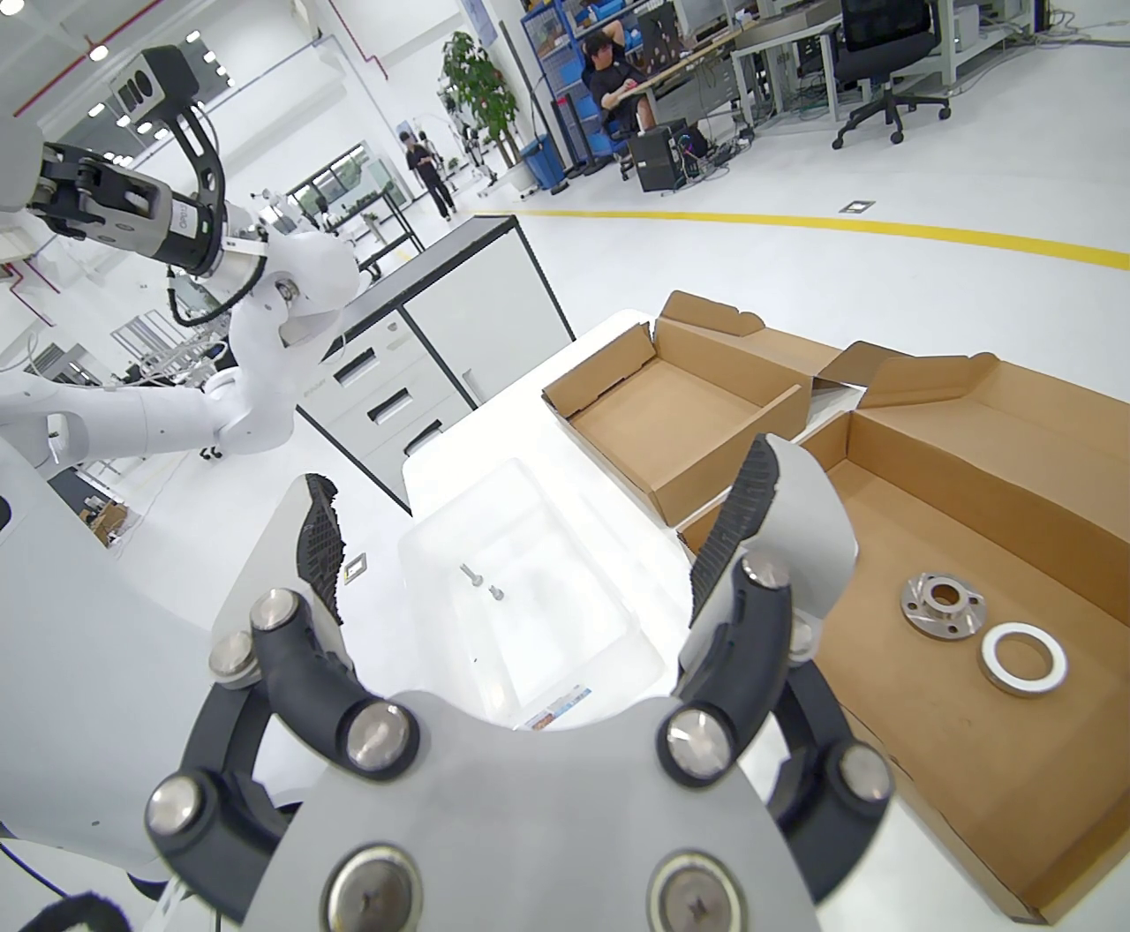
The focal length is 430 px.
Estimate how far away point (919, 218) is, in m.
1.753
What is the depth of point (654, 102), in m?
3.382
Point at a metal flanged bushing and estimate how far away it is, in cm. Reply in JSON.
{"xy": [943, 606], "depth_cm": 29.9}
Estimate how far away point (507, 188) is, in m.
4.939
